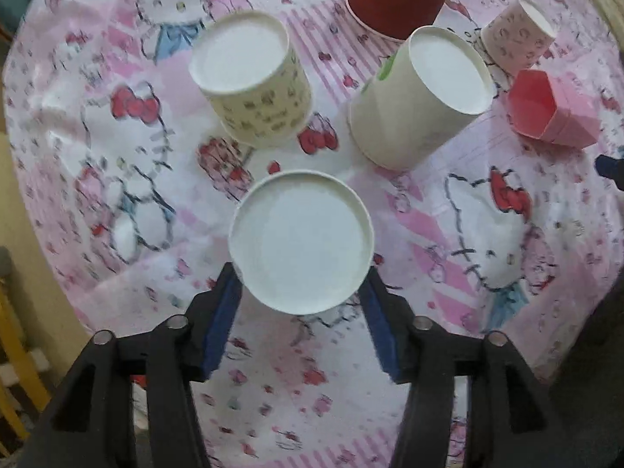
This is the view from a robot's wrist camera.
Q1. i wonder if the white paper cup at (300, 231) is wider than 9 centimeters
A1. no

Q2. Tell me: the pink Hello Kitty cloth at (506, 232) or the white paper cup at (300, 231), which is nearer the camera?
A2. the white paper cup

